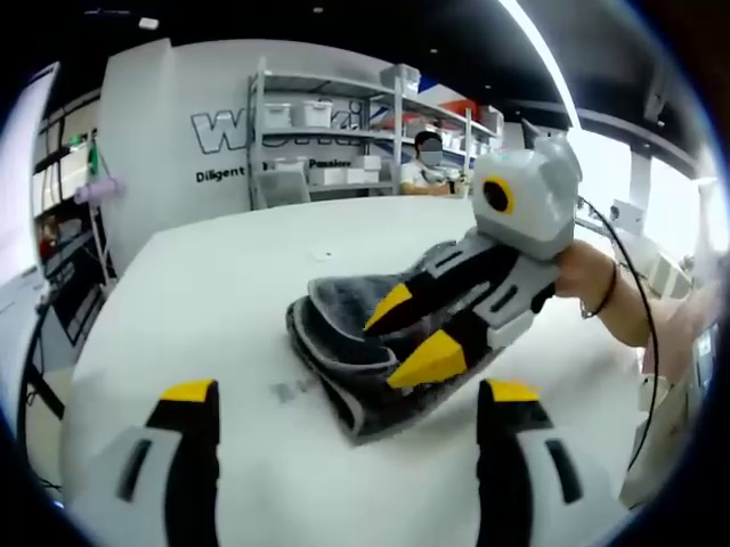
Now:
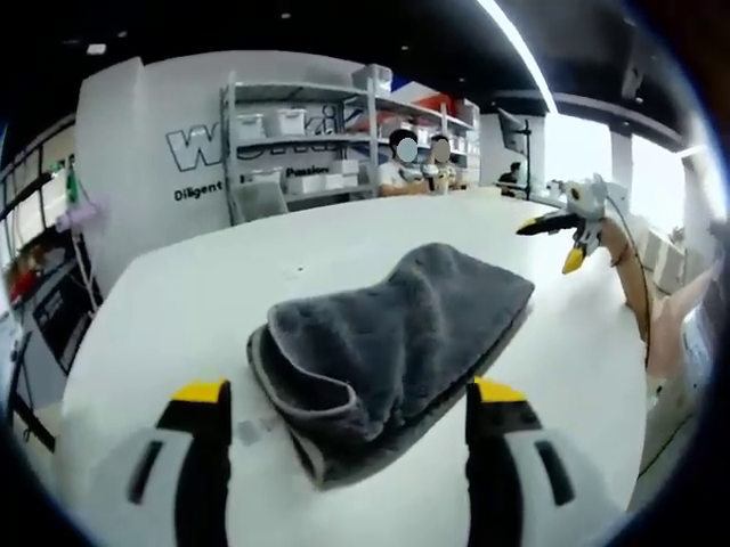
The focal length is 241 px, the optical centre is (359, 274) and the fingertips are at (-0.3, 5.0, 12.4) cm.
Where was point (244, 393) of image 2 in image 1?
[280, 359]
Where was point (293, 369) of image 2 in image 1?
[336, 333]
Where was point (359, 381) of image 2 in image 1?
[397, 346]
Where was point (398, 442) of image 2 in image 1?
[423, 404]
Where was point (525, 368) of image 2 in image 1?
[535, 361]
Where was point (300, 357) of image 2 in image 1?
[341, 324]
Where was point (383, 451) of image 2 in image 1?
[411, 411]
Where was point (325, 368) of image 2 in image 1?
[363, 334]
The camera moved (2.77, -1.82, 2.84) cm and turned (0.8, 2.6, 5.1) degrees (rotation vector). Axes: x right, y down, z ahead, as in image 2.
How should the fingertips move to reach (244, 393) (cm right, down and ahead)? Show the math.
Same point in image 1: (280, 359)
Lens distortion: too large to triangulate
Depth by eye ≈ 19.3 cm
Right of the camera ≈ -11.1 cm
Down from the camera ≈ 11.6 cm
Offset = (right, down, depth) − fingertips = (-11.1, 11.6, 19.3) − (-0.3, 5.0, 12.4) = (-10.8, 6.6, 6.9) cm
Between the fingers? no
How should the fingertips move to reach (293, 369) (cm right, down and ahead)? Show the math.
Same point in image 1: (336, 333)
Lens distortion: too large to triangulate
Depth by eye ≈ 17.1 cm
Right of the camera ≈ -5.1 cm
Down from the camera ≈ 7.4 cm
Offset = (right, down, depth) − fingertips = (-5.1, 7.4, 17.1) − (-0.3, 5.0, 12.4) = (-4.8, 2.4, 4.7) cm
Between the fingers? no
